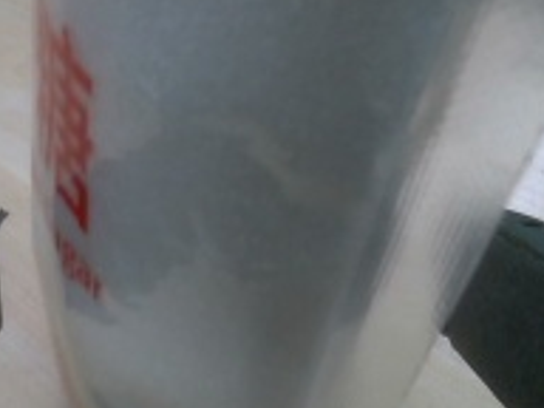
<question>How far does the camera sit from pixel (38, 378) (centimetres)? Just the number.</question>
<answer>16.2</answer>
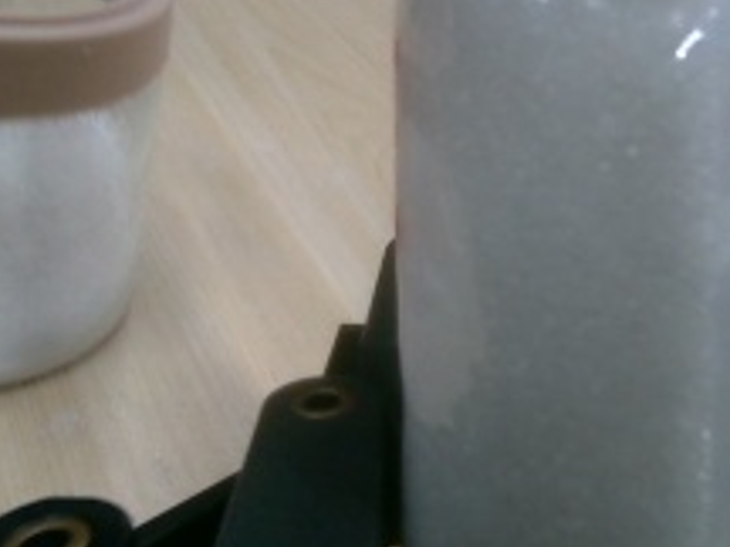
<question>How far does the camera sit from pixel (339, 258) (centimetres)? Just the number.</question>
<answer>25.8</answer>
